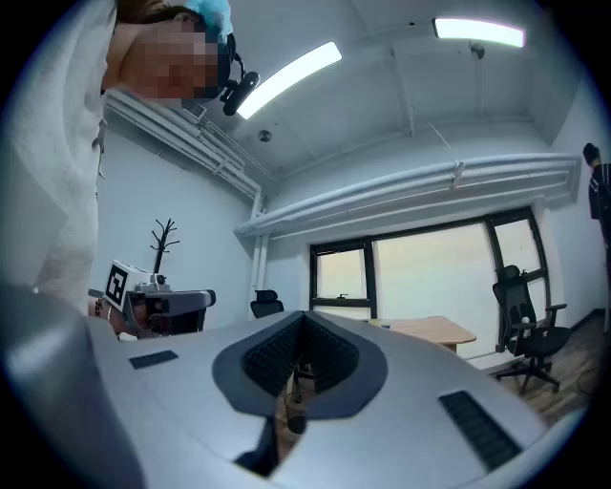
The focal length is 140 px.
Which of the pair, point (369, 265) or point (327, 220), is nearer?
point (369, 265)

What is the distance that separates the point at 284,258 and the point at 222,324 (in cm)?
148.5

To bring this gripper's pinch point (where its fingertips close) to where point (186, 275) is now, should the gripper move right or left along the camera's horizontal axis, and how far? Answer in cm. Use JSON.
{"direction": "left", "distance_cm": 160.6}

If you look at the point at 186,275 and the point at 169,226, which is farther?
the point at 186,275

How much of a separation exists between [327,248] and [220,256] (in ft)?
5.755

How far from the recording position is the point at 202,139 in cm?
154.8

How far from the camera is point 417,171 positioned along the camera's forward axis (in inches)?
40.39

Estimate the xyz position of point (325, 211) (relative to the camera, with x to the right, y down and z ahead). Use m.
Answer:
(0.265, -0.350, 1.748)

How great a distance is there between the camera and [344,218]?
1918mm

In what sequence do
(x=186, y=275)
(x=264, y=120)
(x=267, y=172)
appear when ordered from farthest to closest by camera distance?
(x=267, y=172), (x=264, y=120), (x=186, y=275)

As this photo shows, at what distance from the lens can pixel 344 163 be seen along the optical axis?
6.891ft

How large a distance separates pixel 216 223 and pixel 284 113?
2.018m

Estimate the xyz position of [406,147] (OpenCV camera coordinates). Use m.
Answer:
(1.449, -1.304, 1.573)

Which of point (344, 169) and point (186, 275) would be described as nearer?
point (186, 275)

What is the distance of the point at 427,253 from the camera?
4.892 ft

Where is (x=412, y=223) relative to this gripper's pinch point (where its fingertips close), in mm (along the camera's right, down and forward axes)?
(1304, -252, 1358)

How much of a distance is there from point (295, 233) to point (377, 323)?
67.46 inches

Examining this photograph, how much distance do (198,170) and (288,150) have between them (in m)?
1.605

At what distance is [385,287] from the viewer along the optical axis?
1.689 meters

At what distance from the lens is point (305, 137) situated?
2.068 metres

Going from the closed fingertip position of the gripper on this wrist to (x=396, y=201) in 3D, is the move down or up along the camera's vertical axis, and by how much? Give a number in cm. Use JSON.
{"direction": "up", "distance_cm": 51.0}

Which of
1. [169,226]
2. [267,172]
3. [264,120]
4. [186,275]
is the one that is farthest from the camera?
[267,172]

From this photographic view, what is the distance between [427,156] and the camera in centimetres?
138.1

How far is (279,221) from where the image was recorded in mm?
2108

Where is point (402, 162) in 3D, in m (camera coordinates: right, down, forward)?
(1.321, -1.030, 1.570)

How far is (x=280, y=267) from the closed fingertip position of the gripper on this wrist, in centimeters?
229.5

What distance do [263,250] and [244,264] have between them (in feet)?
1.792
